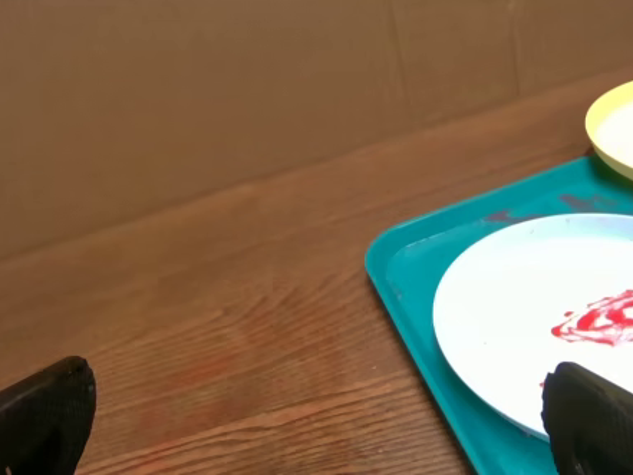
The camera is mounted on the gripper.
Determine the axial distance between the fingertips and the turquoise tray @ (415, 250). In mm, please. 273 millimetres.
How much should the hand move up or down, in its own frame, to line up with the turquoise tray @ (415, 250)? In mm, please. 126 millimetres down.
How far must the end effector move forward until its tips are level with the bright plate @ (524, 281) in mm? 201 millimetres.
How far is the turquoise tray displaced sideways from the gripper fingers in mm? 80 millimetres right.
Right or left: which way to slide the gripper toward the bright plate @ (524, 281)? Right.
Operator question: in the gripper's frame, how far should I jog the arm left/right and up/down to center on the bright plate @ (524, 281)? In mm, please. 143 millimetres right, 110 millimetres down.
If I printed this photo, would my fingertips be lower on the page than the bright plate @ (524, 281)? Yes.
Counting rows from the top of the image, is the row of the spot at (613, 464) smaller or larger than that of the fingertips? Larger.
